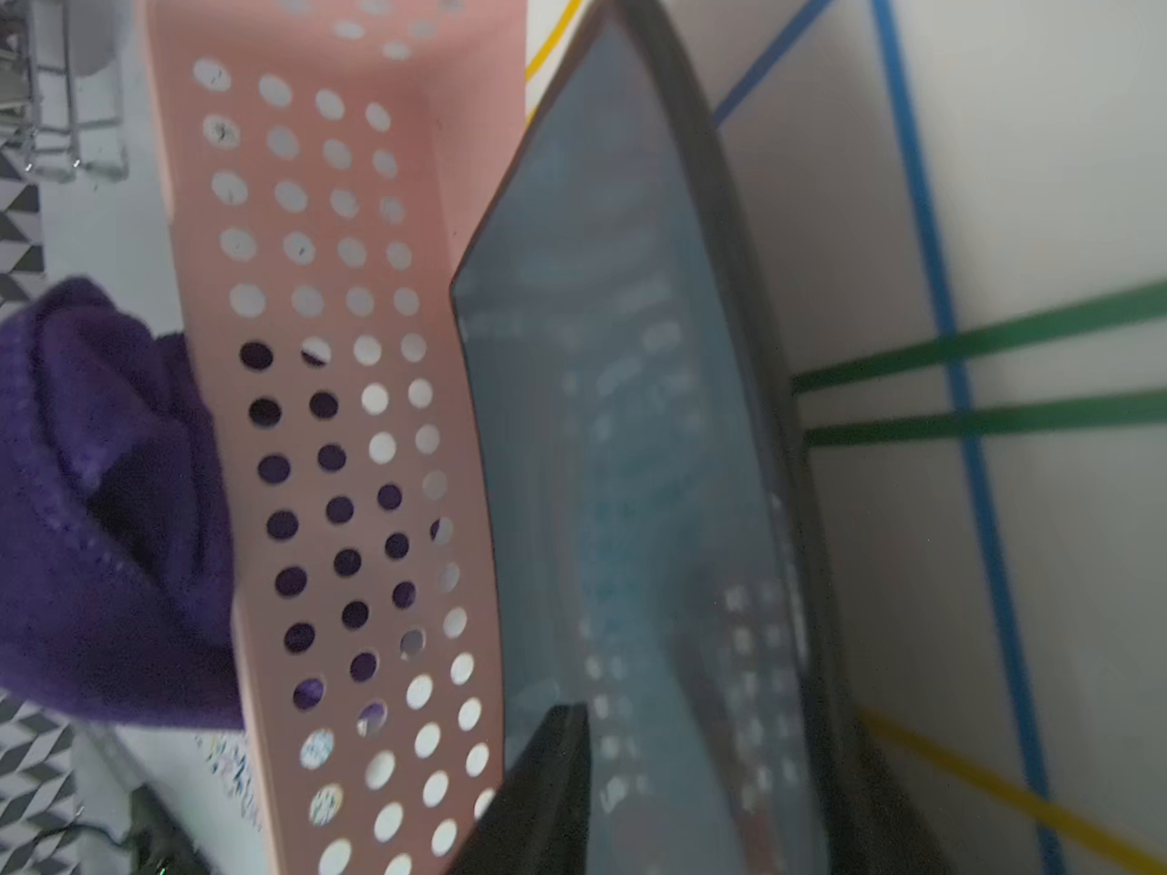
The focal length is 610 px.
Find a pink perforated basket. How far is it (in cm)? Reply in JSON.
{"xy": [323, 277], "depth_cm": 18.0}
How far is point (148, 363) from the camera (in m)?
0.15
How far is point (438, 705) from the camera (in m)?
0.19
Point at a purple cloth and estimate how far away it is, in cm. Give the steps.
Position in the image: (58, 511)
Endpoints: (56, 284), (88, 722)
Apparent size = sqrt((88 - 56)^2 + (722 - 284)^2) = 439 px
Physical size: about 9.6 cm
Distance = focal length * physical size / apparent size = 610 * 9.6 / 439 = 13.3 cm
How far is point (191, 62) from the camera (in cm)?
15.9
